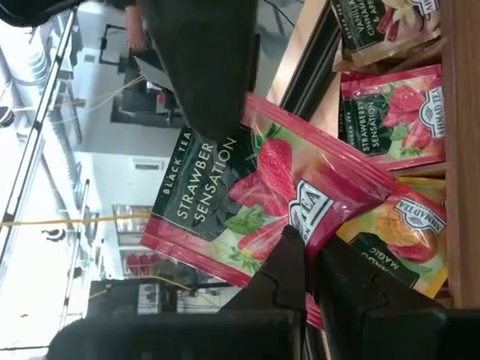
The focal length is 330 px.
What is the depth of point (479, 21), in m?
0.205
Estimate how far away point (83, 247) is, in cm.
358.0
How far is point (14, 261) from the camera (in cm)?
322.6
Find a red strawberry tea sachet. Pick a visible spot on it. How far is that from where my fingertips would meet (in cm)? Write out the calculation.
Where the fingertips would meet: pixel (304, 239), depth ≈ 11.0 cm
Red strawberry tea sachet: pixel (393, 103), depth ≈ 22.2 cm
Forward = object depth - fingertip depth = 22.2 - 11.0 = 11.2 cm
Right of the fingertips ≈ 7.1 cm
Down from the fingertips ≈ -7.4 cm
Distance = √(forward² + right² + down²) = √(11.2² + 7.1² + (-7.4)²) = 15.2 cm
